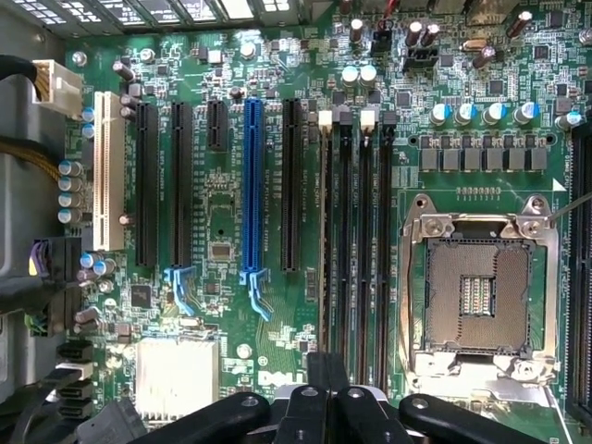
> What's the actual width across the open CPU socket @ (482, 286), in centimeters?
7.7cm
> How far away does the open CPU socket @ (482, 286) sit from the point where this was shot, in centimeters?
18.6cm
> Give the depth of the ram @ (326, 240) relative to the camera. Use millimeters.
194mm
